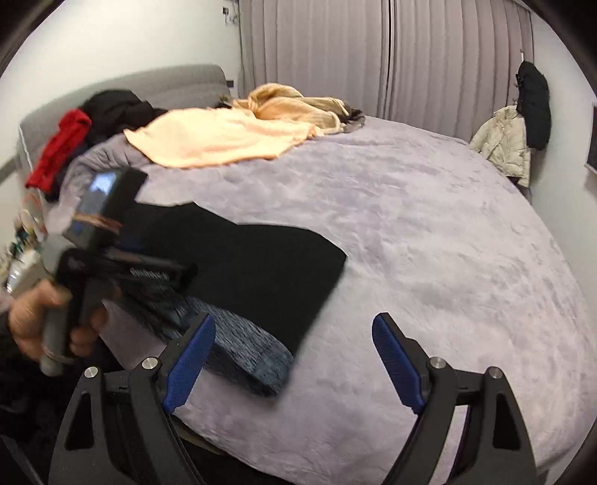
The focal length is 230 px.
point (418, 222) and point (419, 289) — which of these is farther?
point (418, 222)

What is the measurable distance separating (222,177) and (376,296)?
456 mm

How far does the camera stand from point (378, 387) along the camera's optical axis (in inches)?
6.40

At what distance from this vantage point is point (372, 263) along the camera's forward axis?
0.919ft

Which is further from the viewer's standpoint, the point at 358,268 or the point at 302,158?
the point at 302,158

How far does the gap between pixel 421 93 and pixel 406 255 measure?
1.858 metres

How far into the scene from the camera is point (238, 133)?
2.382ft

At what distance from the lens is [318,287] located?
0.236 meters

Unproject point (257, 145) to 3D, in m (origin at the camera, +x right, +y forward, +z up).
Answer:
(-0.108, 0.658, 0.343)

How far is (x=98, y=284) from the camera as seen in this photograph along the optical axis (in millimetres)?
145

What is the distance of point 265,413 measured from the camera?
0.159 m

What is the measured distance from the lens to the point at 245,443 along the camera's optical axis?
143 millimetres

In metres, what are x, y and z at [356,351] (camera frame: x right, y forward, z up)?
(0.058, 0.190, -0.087)

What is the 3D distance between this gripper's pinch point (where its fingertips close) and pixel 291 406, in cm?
9.4

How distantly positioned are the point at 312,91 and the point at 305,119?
114.8cm

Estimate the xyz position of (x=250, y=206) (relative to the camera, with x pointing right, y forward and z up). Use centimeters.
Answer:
(-7.4, 40.2, 8.8)

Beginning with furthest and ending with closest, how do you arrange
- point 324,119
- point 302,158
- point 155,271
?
point 324,119
point 302,158
point 155,271

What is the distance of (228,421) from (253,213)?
1.021 feet

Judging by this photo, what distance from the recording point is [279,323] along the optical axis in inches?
7.29

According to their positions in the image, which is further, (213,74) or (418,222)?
(213,74)

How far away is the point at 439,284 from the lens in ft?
0.798

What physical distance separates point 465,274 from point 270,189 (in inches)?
15.08

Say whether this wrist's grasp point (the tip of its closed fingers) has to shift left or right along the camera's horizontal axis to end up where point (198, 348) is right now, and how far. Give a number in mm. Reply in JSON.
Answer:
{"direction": "left", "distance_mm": 41}

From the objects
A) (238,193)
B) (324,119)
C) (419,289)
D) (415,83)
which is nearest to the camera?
(419,289)

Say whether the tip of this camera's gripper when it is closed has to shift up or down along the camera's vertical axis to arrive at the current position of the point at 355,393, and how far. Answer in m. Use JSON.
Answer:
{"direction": "down", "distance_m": 0.079}

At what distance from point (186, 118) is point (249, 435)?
926mm

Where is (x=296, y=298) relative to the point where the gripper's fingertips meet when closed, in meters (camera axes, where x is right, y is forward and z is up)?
(0.003, 0.087, -0.004)
